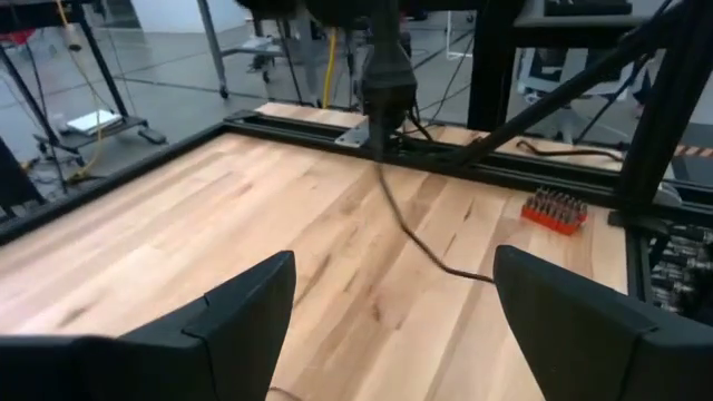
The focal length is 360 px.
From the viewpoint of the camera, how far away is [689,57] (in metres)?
0.35

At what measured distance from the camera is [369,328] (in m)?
0.35

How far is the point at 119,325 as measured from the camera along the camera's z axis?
0.36m

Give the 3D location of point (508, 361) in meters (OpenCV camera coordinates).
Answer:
(0.129, 0.136, 0.309)

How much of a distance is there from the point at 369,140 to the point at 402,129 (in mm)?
74

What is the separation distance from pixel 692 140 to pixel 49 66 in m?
4.67

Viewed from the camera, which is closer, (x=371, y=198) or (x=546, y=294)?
(x=546, y=294)

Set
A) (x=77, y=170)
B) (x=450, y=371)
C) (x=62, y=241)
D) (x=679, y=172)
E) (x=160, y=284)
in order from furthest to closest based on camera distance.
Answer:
(x=77, y=170) > (x=679, y=172) > (x=62, y=241) > (x=160, y=284) > (x=450, y=371)

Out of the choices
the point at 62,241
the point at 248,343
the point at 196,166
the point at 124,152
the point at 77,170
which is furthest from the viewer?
the point at 124,152

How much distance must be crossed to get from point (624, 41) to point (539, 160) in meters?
0.20

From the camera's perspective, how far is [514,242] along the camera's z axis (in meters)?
0.43

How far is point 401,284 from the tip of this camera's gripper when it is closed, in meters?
0.29

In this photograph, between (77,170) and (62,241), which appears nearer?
(62,241)

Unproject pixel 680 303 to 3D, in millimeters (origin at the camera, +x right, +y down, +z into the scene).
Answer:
(443, 138, 493)

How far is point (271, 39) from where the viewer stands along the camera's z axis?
3492 mm

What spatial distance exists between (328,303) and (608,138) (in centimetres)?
245.2

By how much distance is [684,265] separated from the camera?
18.58 inches

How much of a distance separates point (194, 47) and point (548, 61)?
4696 mm

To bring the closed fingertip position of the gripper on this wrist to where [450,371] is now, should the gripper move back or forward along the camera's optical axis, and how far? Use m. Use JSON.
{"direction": "forward", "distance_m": 0.195}

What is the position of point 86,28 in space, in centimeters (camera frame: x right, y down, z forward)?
(-181.0, -116.3, 236.6)

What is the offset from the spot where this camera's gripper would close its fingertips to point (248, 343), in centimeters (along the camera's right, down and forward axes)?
(-3.3, 1.0, -3.4)

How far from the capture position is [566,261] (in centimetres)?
40.2

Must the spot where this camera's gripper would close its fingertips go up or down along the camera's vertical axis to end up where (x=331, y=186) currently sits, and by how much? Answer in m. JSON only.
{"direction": "up", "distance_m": 0.046}

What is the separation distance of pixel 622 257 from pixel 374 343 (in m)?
0.30

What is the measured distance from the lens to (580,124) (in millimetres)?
2243

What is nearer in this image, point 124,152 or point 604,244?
point 604,244

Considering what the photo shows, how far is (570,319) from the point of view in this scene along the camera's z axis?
74 millimetres
